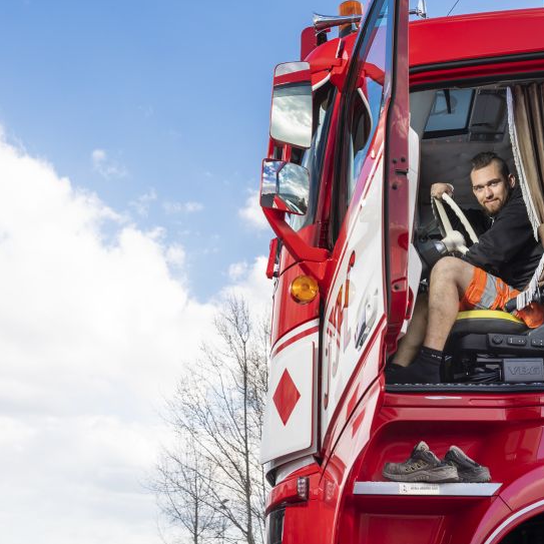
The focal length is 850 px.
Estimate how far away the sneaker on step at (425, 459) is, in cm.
276.6
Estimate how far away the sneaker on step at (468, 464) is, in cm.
276.6
